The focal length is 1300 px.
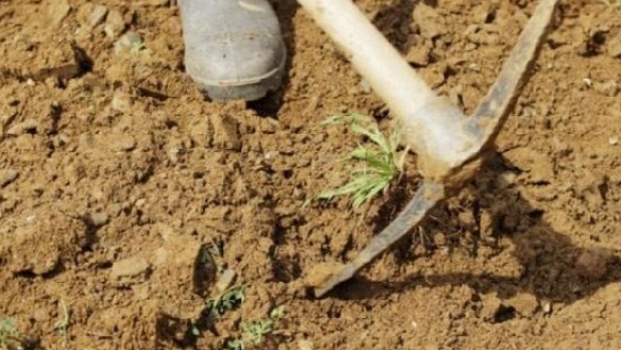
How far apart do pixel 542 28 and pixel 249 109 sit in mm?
910

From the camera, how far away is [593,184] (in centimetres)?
286

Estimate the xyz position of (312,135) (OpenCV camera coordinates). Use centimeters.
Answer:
(0, -9, 284)

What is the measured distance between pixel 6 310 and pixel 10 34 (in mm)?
853

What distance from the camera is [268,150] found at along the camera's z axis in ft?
9.13

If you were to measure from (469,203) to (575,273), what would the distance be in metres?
0.26

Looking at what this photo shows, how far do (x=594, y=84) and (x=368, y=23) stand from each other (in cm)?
97

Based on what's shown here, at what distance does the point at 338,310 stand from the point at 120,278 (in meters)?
0.43

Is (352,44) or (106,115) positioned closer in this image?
(352,44)

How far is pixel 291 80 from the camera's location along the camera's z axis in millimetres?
2984

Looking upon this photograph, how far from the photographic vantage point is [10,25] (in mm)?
3049

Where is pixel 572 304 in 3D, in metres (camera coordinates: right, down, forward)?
(0.53, 0.26, 2.64)

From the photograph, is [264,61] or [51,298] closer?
[51,298]

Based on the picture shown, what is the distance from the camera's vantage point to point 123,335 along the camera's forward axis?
238 centimetres

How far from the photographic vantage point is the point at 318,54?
3.02 m

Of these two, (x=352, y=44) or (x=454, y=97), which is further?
(x=454, y=97)

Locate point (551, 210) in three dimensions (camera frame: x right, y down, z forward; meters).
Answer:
(0.51, 0.07, 2.80)

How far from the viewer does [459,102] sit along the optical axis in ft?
9.56

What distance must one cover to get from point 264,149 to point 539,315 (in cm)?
67

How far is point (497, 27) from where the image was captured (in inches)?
124

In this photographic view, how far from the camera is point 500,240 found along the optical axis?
2.73 meters
